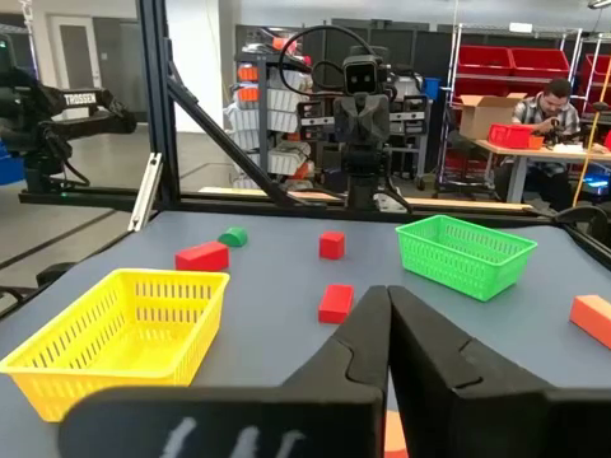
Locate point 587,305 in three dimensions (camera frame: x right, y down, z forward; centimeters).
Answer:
(29.3, 8.0, 39.6)

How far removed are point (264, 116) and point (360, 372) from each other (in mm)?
2811

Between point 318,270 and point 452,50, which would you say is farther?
point 452,50

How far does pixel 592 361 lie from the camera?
35.5 cm

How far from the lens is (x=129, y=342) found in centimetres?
38.9

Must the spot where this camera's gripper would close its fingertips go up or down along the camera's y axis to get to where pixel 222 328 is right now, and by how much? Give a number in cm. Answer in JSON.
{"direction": "down", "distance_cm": 7.9}

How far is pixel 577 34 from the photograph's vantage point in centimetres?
367.6

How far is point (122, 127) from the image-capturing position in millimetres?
916

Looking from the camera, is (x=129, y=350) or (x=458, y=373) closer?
(x=458, y=373)

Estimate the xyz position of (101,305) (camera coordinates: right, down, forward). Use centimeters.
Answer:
(-17.6, 6.7, 37.4)

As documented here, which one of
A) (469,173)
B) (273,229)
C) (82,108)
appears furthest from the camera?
(469,173)

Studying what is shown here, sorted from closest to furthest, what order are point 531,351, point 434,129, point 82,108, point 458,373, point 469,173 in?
point 458,373 → point 531,351 → point 82,108 → point 469,173 → point 434,129

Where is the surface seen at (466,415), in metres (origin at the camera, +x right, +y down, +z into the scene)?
(0.021, 0.024, 0.051)

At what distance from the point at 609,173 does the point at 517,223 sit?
11.037 feet

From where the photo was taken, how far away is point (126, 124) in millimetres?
923

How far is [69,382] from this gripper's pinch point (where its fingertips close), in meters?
0.254

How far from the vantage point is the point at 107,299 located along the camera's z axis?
384 millimetres

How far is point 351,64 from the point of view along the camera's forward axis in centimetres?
56.8

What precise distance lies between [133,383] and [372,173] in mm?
554

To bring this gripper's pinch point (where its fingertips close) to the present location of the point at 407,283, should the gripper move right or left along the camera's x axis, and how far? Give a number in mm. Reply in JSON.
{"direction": "right", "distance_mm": 108}

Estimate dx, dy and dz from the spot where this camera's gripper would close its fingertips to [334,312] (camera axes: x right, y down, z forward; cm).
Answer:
(0.9, 6.6, 31.1)

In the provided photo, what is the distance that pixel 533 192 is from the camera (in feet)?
9.458

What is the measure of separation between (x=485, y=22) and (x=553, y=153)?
244.3 centimetres

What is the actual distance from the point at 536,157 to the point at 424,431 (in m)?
2.611

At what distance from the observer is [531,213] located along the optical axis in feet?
2.456

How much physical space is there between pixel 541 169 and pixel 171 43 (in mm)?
2814

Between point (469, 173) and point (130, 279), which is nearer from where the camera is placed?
point (130, 279)
